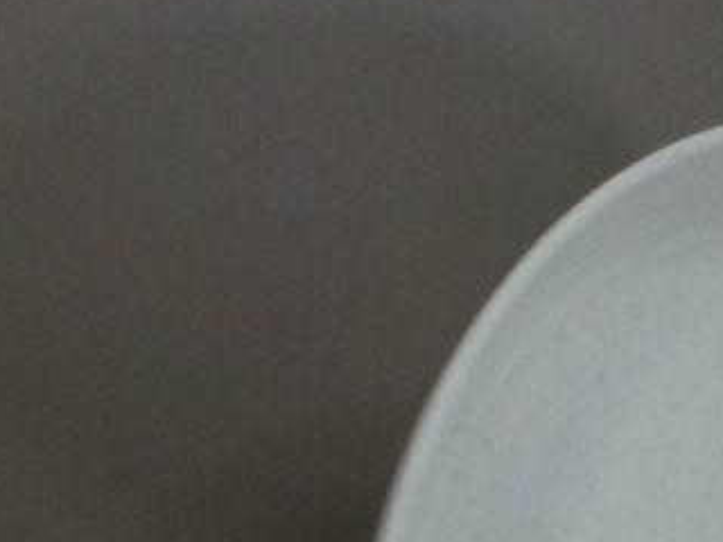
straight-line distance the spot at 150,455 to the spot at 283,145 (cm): 8.4
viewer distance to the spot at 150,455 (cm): 25.7
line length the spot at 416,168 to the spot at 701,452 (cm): 10.6
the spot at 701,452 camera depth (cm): 20.9
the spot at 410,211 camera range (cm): 27.8
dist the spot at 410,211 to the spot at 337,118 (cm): 3.1
